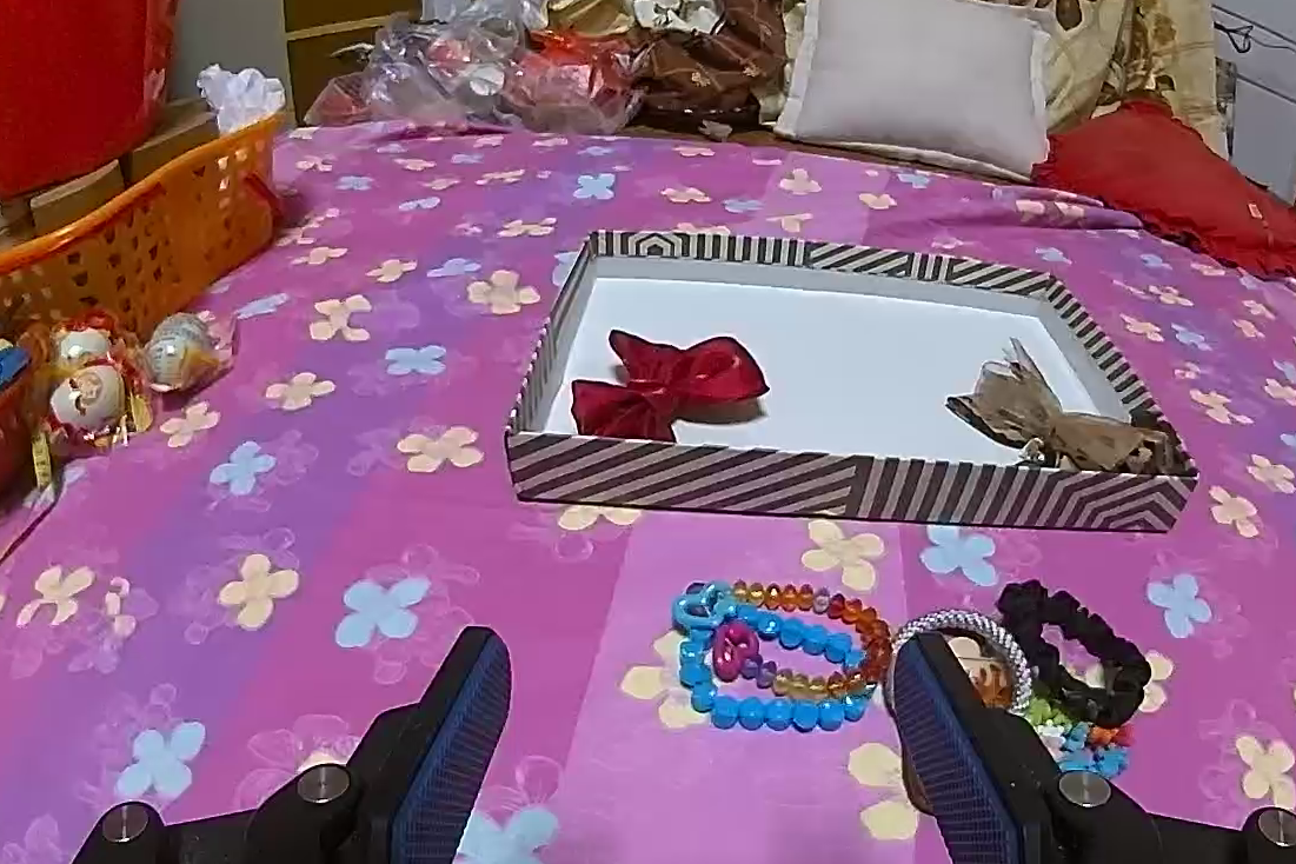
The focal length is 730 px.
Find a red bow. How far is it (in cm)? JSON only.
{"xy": [675, 385], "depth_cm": 35.4}
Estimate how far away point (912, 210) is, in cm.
58.3
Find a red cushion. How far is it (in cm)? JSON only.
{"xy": [1181, 185], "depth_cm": 72.0}
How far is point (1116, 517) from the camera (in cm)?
30.8
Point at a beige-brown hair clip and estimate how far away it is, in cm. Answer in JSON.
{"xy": [1039, 409], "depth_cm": 34.3}
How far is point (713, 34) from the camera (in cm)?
91.5
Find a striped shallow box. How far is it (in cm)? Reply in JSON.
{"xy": [828, 503], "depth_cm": 30.8}
